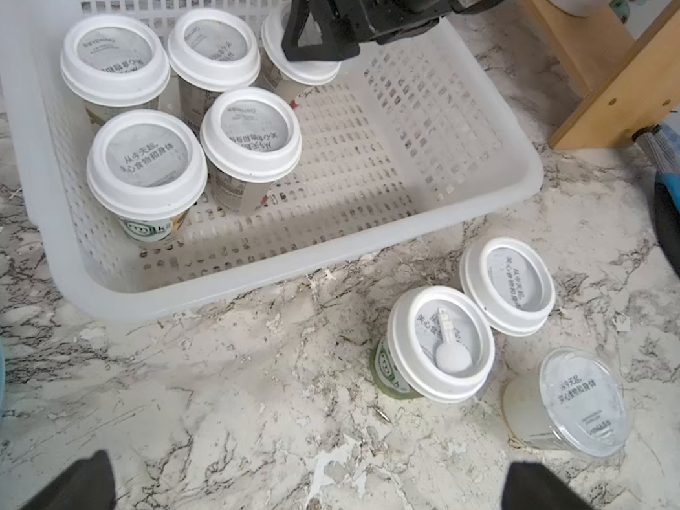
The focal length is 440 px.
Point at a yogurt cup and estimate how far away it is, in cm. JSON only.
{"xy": [147, 164], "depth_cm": 26.2}
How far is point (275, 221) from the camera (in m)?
0.366
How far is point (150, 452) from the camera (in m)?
0.270
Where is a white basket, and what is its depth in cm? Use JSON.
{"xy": [419, 155], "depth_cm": 40.7}
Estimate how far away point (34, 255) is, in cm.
30.3
